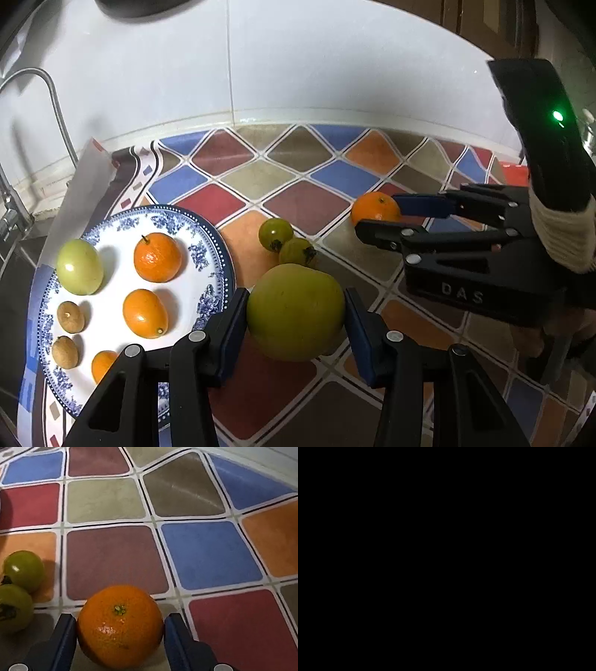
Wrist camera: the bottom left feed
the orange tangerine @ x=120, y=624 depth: 11 cm
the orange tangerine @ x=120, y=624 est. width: 4 cm
